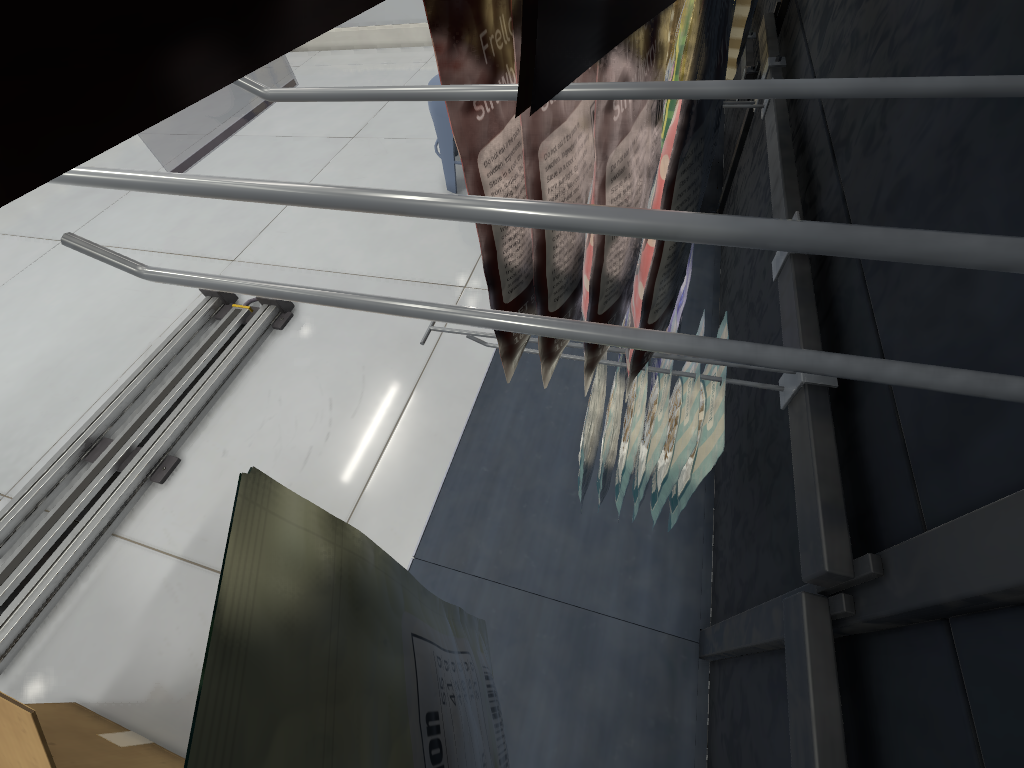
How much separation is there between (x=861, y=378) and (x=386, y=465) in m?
0.87

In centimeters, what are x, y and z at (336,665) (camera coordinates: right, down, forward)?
(-3.0, 4.7, 7.1)

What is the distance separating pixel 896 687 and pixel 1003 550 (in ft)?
0.34

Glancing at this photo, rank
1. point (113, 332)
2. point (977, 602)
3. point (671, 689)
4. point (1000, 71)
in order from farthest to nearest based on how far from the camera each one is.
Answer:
point (113, 332) → point (671, 689) → point (1000, 71) → point (977, 602)

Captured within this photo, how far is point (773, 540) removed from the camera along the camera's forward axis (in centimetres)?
38.0

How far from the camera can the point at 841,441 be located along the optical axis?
11.58 inches

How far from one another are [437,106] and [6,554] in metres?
1.47

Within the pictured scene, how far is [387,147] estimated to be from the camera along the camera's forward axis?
169.5 centimetres

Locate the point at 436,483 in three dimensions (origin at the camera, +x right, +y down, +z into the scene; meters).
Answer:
(-0.148, 0.195, 0.830)

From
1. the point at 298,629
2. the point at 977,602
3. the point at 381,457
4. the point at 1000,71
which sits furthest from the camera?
the point at 381,457

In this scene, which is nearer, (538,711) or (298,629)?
(298,629)

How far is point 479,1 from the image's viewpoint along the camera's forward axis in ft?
0.46

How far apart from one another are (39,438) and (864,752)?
154.3cm

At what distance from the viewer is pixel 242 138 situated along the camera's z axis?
6.288ft

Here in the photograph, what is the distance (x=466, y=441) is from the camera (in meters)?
0.72

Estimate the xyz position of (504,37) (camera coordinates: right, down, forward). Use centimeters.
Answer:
(-0.3, -13.1, 16.0)

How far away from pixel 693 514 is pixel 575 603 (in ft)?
0.68

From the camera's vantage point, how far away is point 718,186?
1051 mm

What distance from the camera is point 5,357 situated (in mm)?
1211

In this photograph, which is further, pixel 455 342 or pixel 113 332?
pixel 113 332

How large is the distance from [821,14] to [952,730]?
69.1 centimetres

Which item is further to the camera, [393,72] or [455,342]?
[393,72]

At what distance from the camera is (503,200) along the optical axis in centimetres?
6.4
